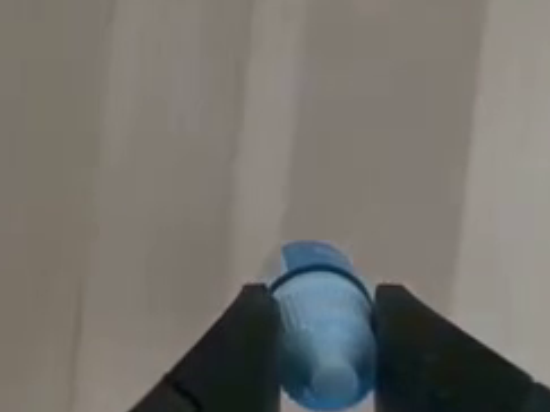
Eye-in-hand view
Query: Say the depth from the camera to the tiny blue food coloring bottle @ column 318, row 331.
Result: 0.096 metres.
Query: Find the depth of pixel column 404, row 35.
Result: 0.185 metres.
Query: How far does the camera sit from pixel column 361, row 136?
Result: 0.184 metres.
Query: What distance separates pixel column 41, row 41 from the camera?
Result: 0.163 metres.
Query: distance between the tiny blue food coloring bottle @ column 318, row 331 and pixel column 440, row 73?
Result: 0.111 metres.
